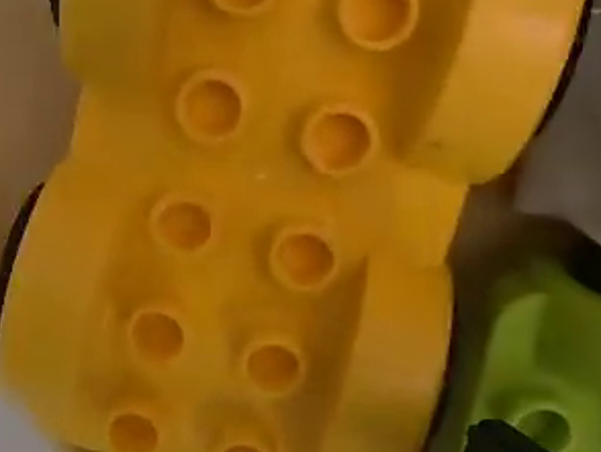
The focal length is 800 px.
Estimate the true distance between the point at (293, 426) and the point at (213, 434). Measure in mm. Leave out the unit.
11
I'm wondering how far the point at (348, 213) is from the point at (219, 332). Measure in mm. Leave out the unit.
23
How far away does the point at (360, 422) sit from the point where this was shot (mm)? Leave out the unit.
103
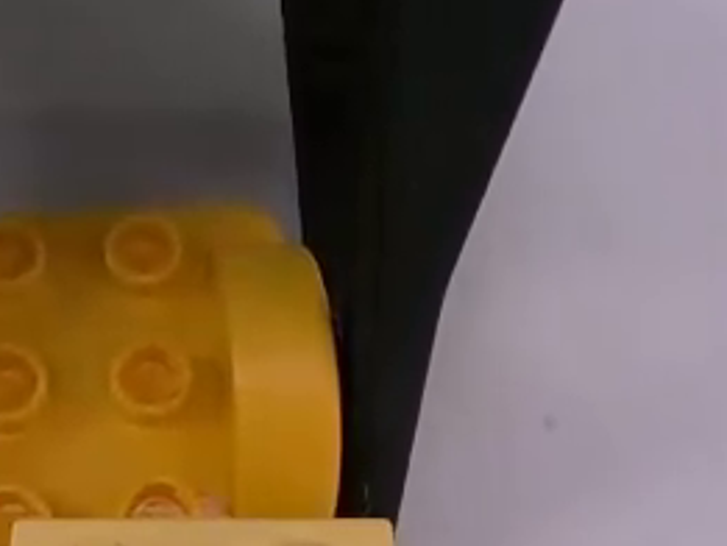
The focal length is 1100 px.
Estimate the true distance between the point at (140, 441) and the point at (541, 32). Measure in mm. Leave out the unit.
58
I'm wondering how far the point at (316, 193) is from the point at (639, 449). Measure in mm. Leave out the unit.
57
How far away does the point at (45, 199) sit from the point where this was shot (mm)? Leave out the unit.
152
